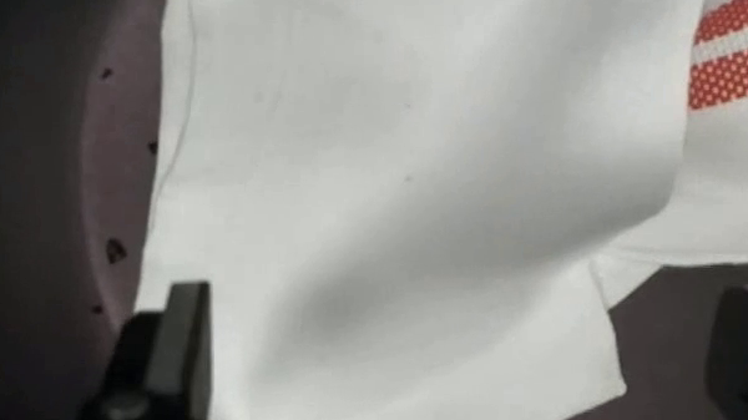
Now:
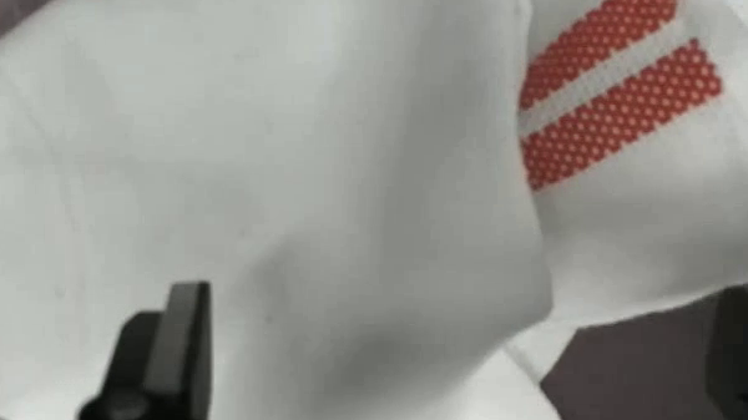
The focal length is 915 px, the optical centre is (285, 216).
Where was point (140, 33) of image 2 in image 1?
out of view
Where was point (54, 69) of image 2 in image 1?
out of view
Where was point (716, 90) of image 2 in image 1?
out of view
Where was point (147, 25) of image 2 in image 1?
out of view
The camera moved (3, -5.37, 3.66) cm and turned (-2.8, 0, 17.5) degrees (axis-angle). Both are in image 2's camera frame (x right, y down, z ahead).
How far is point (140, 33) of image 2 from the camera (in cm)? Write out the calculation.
Same point in image 1: out of view, so can't triangulate
Depth by eye ≈ 19.1 cm
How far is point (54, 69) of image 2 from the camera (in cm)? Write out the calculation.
Same point in image 1: out of view, so can't triangulate
Depth by eye ≈ 19.0 cm
